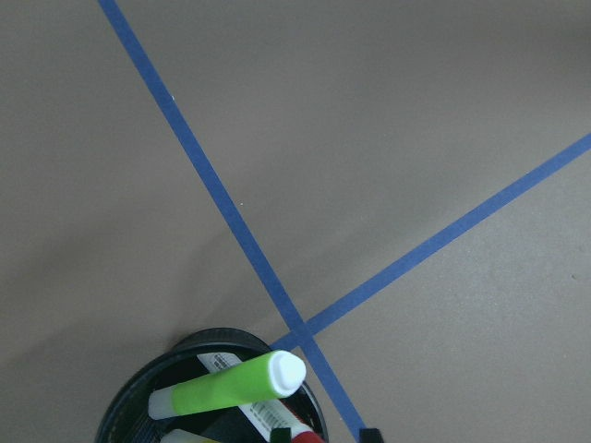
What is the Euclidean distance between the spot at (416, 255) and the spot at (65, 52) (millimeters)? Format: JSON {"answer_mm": 263}
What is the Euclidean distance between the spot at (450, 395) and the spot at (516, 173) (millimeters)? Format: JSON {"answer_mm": 160}
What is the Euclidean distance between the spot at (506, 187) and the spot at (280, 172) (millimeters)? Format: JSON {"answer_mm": 161}
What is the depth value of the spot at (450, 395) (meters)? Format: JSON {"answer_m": 0.276}
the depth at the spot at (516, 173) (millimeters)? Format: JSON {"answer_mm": 306}
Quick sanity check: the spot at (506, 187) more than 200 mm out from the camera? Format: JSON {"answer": true}
